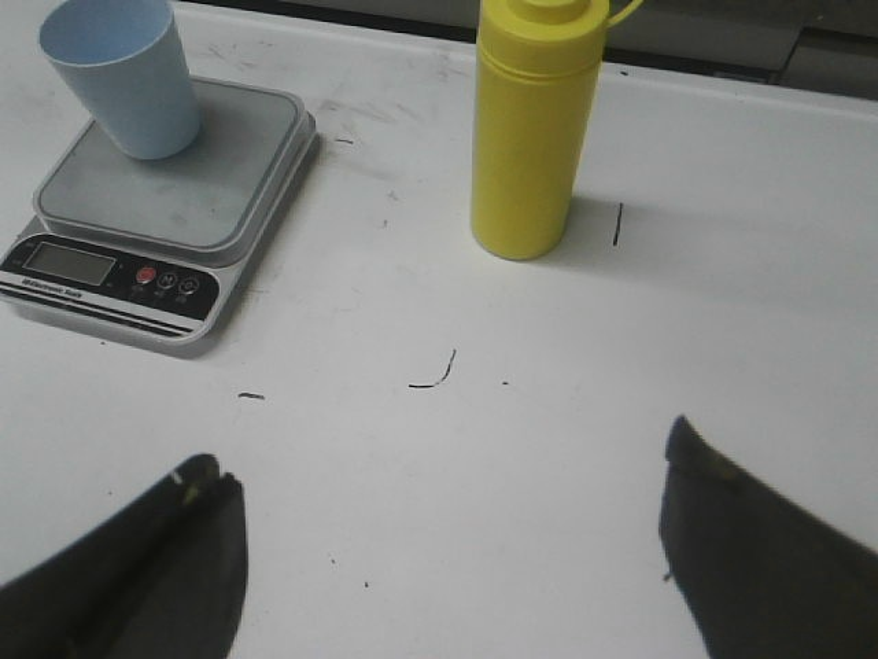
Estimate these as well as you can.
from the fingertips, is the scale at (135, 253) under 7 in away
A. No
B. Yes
A. No

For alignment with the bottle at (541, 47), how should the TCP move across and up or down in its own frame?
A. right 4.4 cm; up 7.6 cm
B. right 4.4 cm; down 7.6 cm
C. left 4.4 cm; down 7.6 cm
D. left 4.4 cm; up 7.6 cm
A. right 4.4 cm; up 7.6 cm

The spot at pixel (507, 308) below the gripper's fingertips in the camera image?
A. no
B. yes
A. no

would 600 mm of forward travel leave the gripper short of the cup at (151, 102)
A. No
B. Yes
A. No

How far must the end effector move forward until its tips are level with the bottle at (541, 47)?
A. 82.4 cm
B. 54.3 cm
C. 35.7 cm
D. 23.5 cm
D. 23.5 cm

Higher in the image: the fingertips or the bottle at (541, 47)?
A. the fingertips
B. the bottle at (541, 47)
B. the bottle at (541, 47)

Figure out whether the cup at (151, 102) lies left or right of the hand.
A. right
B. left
B. left

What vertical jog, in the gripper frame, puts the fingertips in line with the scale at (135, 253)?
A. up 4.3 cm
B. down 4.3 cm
B. down 4.3 cm

